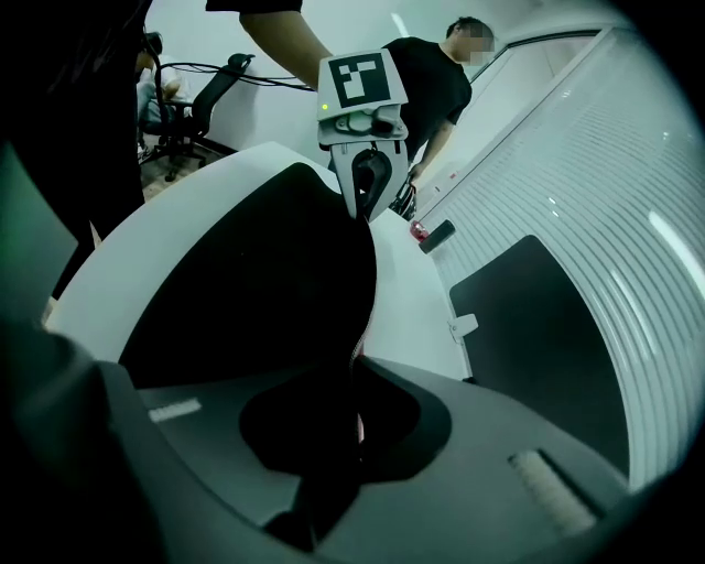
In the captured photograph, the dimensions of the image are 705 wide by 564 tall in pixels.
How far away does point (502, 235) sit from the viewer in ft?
1.05

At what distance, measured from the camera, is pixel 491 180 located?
0.39 m

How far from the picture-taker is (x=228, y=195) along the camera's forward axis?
19.2 cm

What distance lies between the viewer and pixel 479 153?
43.6 centimetres

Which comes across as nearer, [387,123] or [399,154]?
[387,123]

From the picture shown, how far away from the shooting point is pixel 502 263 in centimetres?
27.4

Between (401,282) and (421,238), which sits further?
(421,238)

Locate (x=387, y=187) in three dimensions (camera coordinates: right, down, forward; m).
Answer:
(0.042, -0.108, 0.188)

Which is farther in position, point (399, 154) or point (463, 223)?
point (463, 223)

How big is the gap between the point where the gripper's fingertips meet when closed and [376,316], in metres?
0.13

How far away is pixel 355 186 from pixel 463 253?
383 millimetres

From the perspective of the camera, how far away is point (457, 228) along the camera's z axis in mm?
463

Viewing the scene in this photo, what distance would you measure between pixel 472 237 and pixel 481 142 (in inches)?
69.90

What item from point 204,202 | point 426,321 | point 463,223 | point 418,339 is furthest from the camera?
point 463,223

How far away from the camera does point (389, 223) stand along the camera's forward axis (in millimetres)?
463

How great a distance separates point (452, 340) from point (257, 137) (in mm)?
2254

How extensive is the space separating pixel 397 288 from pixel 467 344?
0.19m

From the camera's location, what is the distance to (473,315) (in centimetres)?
29.5

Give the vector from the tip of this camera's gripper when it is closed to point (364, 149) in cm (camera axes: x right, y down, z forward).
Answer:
(2.0, -20.2, 6.2)

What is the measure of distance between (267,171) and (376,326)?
0.34m

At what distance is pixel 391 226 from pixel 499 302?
0.33 m

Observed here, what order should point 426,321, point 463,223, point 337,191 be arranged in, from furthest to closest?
point 463,223, point 337,191, point 426,321

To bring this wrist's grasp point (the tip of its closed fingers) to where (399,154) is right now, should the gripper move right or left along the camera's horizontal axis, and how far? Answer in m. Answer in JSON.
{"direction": "right", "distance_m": 0.063}

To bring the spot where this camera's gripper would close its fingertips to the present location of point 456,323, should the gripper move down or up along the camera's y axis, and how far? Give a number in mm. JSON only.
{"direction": "down", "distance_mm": 48}

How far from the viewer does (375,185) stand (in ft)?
0.68

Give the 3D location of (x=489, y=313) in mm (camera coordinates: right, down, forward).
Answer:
(267, 73, 268)

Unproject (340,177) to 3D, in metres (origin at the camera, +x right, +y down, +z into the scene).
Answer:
(-0.014, -0.118, 0.183)
